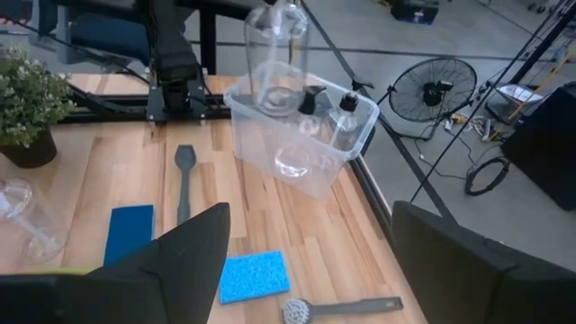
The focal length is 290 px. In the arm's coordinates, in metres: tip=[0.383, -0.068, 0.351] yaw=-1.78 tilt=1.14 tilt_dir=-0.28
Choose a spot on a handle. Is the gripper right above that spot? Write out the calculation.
Handle: at (389, 304)
Going straight down, the gripper lands: below the image
Offset right in the image ~ 0.211 m
Offset up in the image ~ 0.099 m
Image right, in the arm's axes = (cos(yaw), sin(yaw)) = (cos(-1.78), sin(-1.78)) = (-0.208, -0.978)
Image up, in the arm's axes = (-sin(yaw), cos(yaw)) = (0.978, -0.208)
Move = offset right * image right + offset up * image up = 0.211 * (-0.208, -0.978) + 0.099 * (0.978, -0.208) = (0.053, -0.227) m
New position = tip + move = (0.383, -0.068) + (0.053, -0.227) = (0.436, -0.295) m
Distance to move = sqrt(0.053**2 + (-0.227)**2) = 0.233 m
Lined up (within 0.02 m)? 0.233 >= 0.02, so no
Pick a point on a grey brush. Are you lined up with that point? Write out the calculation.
Grey brush: at (299, 310)
Going straight down, the gripper lands: below the image
Offset right in the image ~ 0.060 m
Offset up in the image ~ 0.072 m
Image right, in the arm's axes = (cos(yaw), sin(yaw)) = (cos(-1.78), sin(-1.78)) = (-0.208, -0.978)
Image up, in the arm's axes = (-sin(yaw), cos(yaw)) = (0.978, -0.208)
Move = offset right * image right + offset up * image up = 0.060 * (-0.208, -0.978) + 0.072 * (0.978, -0.208) = (0.058, -0.074) m
New position = tip + move = (0.383, -0.068) + (0.058, -0.074) = (0.441, -0.142) m
Distance to move = sqrt(0.058**2 + (-0.074)**2) = 0.094 m
Lined up (within 0.02 m)? 0.094 >= 0.02, so no
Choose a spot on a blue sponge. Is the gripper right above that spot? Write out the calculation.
Blue sponge: at (255, 277)
Going straight down, the gripper lands: below the image
Offset right in the image ~ -0.002 m
Offset up in the image ~ 0.121 m
Image right, in the arm's axes = (cos(yaw), sin(yaw)) = (cos(-1.78), sin(-1.78)) = (-0.208, -0.978)
Image up, in the arm's axes = (-sin(yaw), cos(yaw)) = (0.978, -0.208)
Move = offset right * image right + offset up * image up = -0.002 * (-0.208, -0.978) + 0.121 * (0.978, -0.208) = (0.119, -0.023) m
New position = tip + move = (0.383, -0.068) + (0.119, -0.023) = (0.502, -0.091) m
Distance to move = sqrt(0.119**2 + (-0.023)**2) = 0.121 m
Lined up (within 0.02 m)? 0.121 >= 0.02, so no
